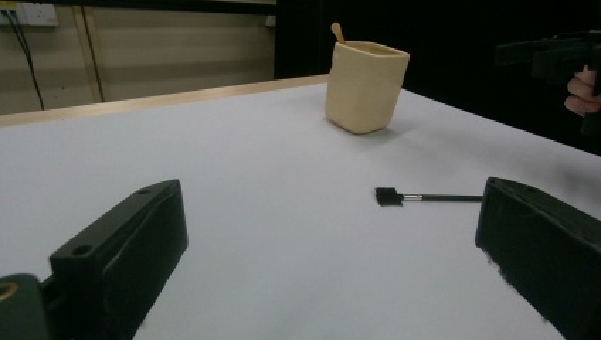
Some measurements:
20 cm: is the cream square ceramic cup wider than that? (Y/N)
N
How far is the small brow comb brush from me, looking through this camera? (in cm)
30.6
Estimate the distance between the camera and the cream square ceramic cup. (in cm)
38.5
